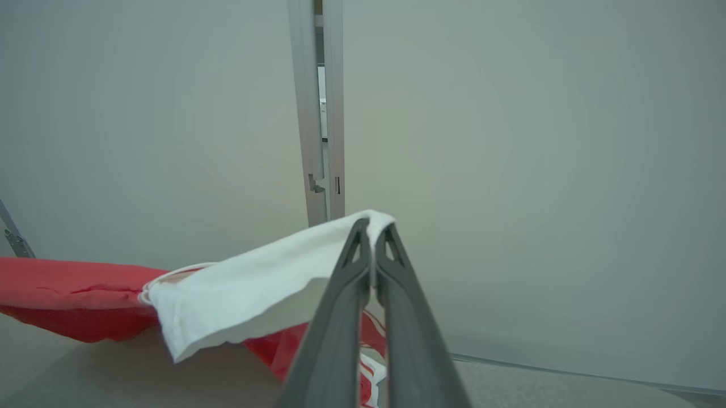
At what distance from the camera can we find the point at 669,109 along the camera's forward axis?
398 millimetres

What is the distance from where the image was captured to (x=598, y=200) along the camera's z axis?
46.9 centimetres

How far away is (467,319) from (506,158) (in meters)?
0.363

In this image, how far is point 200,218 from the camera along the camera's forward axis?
612mm

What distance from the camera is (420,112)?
0.455 metres

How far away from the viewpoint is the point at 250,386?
0.321 meters

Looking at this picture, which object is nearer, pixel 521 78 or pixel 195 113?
pixel 521 78

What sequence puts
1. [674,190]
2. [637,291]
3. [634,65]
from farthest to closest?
[637,291]
[674,190]
[634,65]

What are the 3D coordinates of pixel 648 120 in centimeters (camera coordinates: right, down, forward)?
(43.4, -12.5, 40.9)

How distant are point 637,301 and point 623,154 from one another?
320mm

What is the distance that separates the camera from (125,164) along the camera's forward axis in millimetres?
581

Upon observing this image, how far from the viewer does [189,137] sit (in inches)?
21.02

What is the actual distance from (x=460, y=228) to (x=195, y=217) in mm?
559

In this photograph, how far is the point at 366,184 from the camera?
522 mm

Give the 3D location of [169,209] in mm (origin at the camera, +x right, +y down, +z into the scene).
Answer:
(-429, 14, 614)

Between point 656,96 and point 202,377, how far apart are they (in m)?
0.728

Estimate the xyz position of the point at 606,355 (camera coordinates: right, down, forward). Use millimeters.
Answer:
(539, 337, 599)

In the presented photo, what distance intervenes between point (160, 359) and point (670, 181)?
798mm

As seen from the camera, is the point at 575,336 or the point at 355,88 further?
the point at 575,336

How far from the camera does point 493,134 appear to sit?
45.1 centimetres

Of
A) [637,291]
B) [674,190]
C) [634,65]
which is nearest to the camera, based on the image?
[634,65]

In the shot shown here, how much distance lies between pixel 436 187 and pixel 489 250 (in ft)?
0.550
